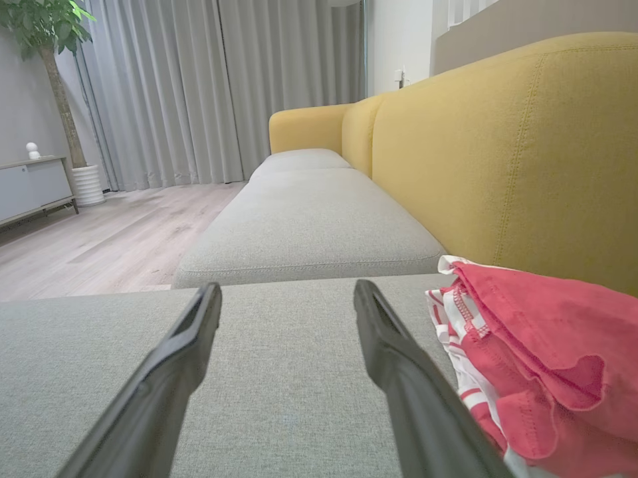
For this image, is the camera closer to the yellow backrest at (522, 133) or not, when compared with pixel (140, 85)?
yes
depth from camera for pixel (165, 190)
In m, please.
3.48
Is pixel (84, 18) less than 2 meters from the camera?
no
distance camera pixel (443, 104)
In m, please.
0.77
